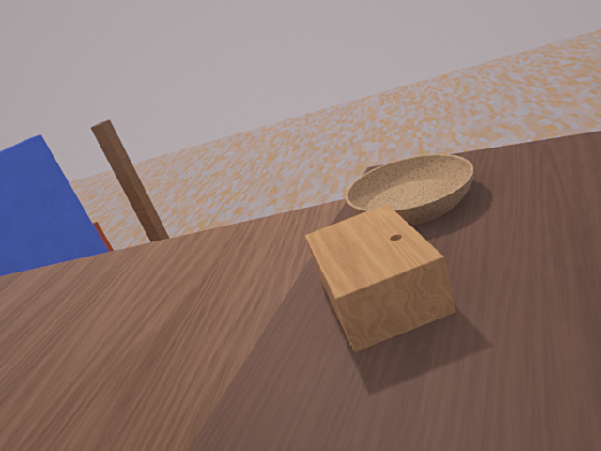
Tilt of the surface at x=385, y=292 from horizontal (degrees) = 90
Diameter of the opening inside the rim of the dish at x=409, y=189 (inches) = 4
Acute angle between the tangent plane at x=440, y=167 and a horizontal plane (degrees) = 59
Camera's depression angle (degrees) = 24
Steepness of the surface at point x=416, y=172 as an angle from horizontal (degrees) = 53
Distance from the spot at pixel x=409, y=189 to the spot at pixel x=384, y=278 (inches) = 8
